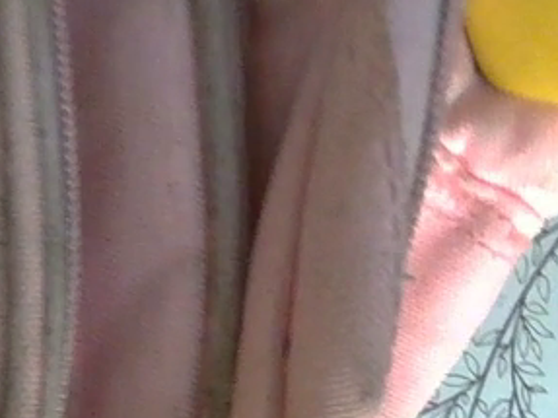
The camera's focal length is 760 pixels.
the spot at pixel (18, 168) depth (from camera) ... 10 cm
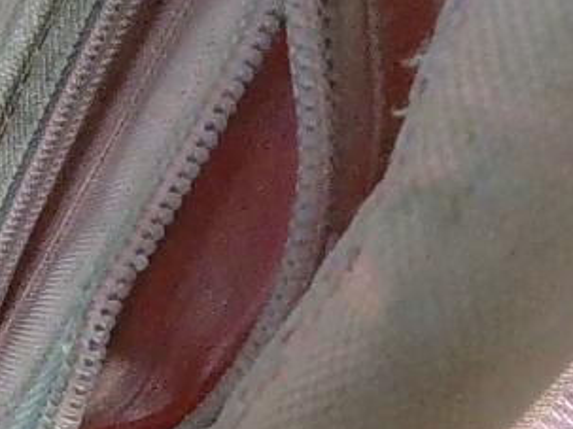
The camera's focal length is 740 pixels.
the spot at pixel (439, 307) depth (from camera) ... 6 cm
